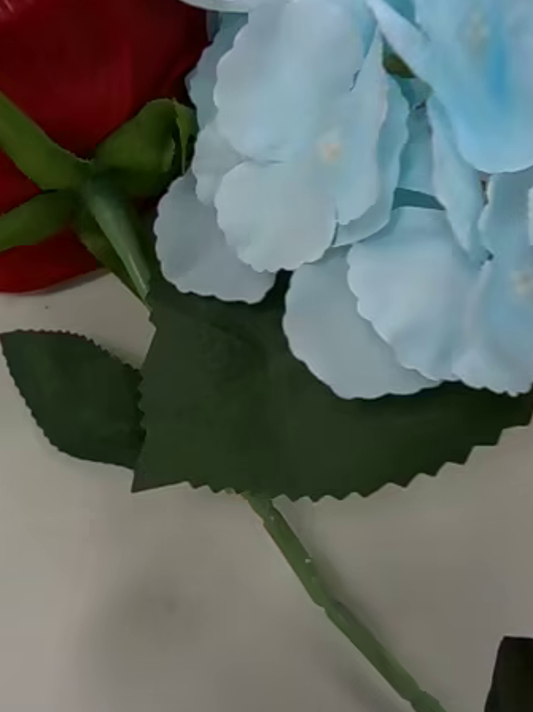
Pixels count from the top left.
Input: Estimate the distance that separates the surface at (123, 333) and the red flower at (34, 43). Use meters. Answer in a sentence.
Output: A string stretched from the surface at (123, 333) to the red flower at (34, 43) would measure 0.079 meters.
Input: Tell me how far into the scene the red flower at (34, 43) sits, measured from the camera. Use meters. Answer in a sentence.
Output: The distance between the lens and the red flower at (34, 43) is 0.121 meters.
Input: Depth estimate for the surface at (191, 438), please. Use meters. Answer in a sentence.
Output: The z-distance from the camera to the surface at (191, 438) is 0.136 meters.
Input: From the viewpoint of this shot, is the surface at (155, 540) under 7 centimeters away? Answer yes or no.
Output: no
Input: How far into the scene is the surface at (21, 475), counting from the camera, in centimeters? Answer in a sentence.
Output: The surface at (21, 475) appears at a camera distance of 16.4 centimeters.
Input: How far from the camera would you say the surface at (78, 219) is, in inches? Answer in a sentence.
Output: The surface at (78, 219) lies at roughly 6.0 inches from the camera.
